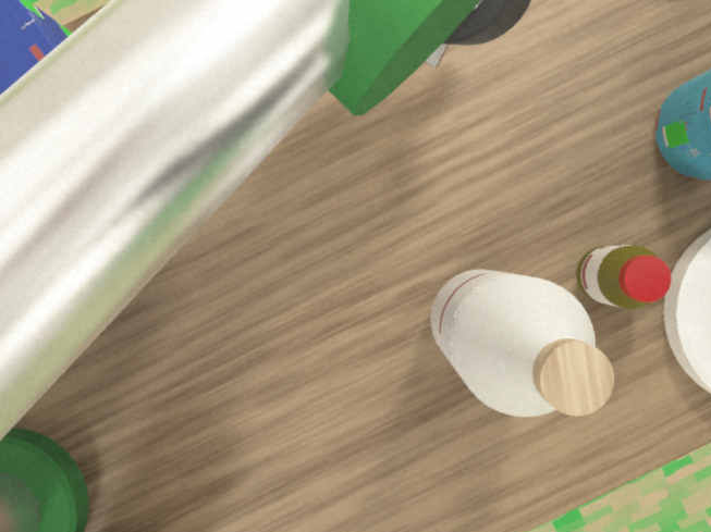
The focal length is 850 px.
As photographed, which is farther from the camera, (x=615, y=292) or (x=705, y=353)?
(x=705, y=353)

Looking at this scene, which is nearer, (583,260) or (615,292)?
(615,292)

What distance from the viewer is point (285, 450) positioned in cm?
65.4

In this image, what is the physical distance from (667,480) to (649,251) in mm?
1029

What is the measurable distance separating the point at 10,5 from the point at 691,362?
0.497m

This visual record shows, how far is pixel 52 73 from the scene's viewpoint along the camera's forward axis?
0.785 ft

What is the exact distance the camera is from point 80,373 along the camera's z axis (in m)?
0.655

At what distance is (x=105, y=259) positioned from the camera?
0.763ft

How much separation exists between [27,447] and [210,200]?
439 mm

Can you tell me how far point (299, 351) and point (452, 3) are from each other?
1.315ft

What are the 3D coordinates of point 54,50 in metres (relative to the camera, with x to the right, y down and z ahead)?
(-0.089, -0.064, 0.254)

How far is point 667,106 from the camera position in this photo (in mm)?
620

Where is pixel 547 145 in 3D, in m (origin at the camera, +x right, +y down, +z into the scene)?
(0.145, -0.092, 0.646)

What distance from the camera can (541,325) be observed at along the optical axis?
16.24 inches

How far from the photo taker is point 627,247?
576 millimetres

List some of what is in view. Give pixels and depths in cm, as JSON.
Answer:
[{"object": "bottle", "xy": [521, 344], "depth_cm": 40.3}]

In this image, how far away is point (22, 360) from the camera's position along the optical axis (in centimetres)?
22.3
